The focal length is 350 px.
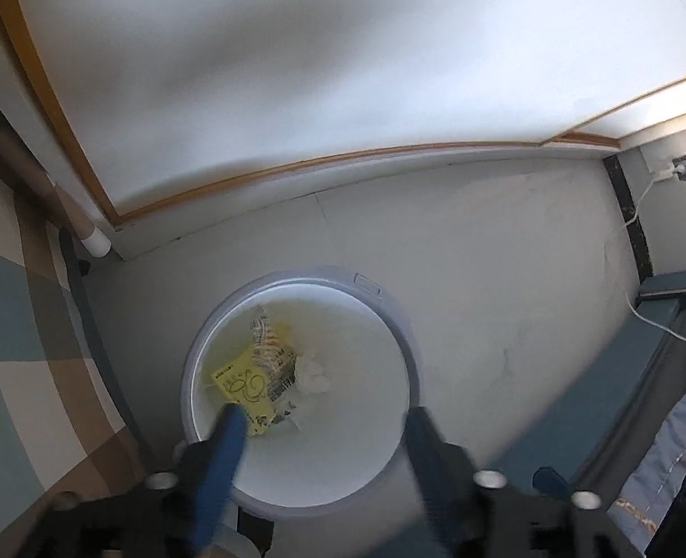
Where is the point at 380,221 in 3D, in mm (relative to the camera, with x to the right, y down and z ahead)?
(61, -93, 558)

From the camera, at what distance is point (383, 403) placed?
12.40 inches

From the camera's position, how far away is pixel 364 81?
25.8 centimetres

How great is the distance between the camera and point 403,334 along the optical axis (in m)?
0.285

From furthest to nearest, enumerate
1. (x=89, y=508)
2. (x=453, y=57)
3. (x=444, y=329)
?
(x=444, y=329) > (x=453, y=57) > (x=89, y=508)

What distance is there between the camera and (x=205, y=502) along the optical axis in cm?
6.6

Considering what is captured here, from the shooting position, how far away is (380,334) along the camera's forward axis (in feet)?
1.012

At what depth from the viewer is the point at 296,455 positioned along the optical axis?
32.2 cm

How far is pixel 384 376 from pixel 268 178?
0.250 meters

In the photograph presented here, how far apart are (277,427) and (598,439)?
0.550 metres

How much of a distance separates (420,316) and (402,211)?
18.0 cm

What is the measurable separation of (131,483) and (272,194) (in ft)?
1.221

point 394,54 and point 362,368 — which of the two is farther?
point 362,368

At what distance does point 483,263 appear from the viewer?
63.2cm

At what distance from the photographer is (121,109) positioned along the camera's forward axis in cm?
16.4

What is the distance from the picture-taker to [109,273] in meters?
0.392

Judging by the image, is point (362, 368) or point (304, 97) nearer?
point (304, 97)

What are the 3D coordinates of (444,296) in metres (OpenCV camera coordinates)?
(0.176, 0.027, 0.583)

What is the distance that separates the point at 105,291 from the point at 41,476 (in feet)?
1.169

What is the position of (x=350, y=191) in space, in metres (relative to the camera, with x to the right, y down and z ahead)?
(0.013, -0.141, 0.547)

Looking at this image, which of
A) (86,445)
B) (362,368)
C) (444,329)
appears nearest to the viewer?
(86,445)

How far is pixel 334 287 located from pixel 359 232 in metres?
0.268

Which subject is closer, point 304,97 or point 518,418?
point 304,97
